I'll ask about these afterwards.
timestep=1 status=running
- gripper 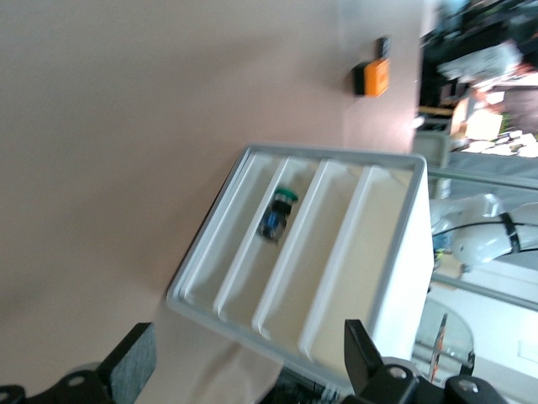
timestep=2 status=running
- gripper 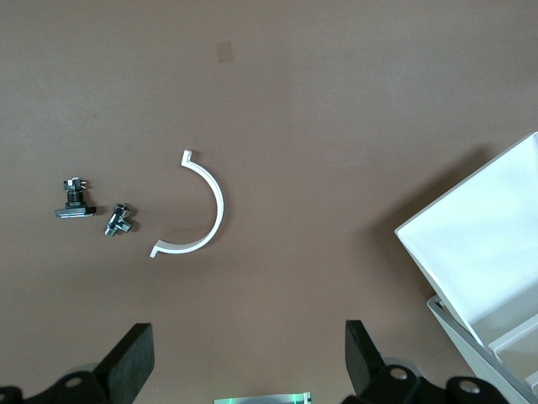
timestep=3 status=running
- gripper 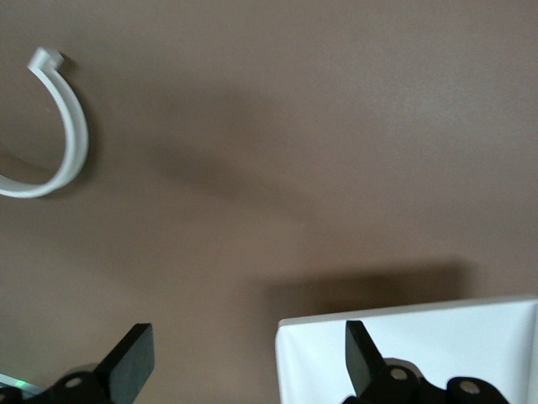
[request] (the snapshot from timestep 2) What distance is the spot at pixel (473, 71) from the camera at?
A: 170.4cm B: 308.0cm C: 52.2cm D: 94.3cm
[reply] C
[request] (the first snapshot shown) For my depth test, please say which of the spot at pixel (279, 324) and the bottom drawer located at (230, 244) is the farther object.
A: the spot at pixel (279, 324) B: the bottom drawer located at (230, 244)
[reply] B
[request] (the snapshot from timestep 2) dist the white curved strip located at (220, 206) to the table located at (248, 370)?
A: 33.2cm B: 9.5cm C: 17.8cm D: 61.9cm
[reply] A
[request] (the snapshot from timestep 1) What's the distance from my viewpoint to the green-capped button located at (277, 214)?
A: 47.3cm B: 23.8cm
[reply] A
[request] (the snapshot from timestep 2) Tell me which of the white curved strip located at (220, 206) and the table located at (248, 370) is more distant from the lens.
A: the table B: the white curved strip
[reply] A
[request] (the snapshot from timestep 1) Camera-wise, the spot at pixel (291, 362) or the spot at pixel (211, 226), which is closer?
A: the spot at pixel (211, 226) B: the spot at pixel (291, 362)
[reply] B
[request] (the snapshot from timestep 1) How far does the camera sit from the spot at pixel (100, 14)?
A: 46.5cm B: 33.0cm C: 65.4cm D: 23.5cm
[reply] B
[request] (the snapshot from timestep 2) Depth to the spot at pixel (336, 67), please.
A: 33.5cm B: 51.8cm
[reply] B
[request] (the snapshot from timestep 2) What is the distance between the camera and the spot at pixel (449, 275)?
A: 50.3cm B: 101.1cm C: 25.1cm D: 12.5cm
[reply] A
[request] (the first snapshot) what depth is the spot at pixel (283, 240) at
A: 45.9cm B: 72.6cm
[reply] A
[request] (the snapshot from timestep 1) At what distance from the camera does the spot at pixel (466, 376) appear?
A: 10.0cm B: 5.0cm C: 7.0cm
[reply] A
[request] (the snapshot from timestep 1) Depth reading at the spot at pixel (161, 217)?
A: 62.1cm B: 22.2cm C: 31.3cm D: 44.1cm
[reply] D
